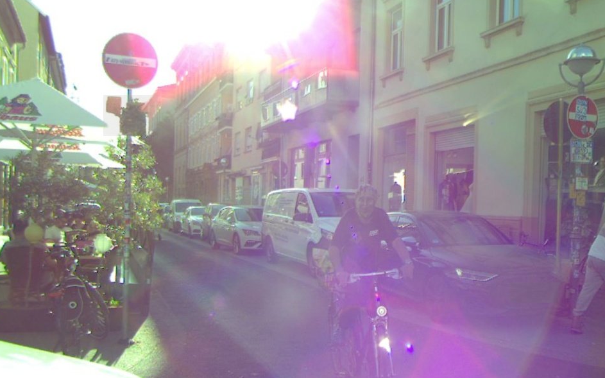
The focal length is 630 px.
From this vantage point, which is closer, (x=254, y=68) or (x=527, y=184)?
(x=527, y=184)

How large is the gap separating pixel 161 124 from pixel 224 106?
34992mm

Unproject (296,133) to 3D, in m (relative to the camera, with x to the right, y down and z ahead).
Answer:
(-0.20, -2.33, 27.59)

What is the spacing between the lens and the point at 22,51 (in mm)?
40350

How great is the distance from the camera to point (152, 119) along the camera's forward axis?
81.4 metres

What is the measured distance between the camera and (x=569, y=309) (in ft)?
25.1

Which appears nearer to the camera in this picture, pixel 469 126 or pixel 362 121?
pixel 469 126

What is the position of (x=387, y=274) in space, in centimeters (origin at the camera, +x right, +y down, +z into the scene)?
(64, 62, 471)

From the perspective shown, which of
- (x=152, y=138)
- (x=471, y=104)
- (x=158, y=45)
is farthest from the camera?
(x=152, y=138)

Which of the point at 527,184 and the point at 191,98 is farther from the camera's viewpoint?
the point at 191,98

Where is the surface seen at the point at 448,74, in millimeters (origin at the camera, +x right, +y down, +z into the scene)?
(3775, -2851, 16205)

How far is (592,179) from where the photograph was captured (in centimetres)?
1229

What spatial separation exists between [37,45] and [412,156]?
37033 millimetres

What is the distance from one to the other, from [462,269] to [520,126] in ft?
21.1

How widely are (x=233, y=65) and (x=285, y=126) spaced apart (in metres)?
13.6

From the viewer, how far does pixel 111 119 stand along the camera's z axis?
700cm

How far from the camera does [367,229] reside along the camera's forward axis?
5.14 metres

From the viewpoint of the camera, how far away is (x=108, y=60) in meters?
6.96

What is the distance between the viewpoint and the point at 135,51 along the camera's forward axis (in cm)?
705

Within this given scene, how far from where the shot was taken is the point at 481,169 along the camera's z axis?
14.8m

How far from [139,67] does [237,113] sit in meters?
33.4

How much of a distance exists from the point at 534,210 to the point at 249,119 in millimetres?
25463

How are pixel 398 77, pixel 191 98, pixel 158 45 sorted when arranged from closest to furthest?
pixel 158 45 → pixel 398 77 → pixel 191 98
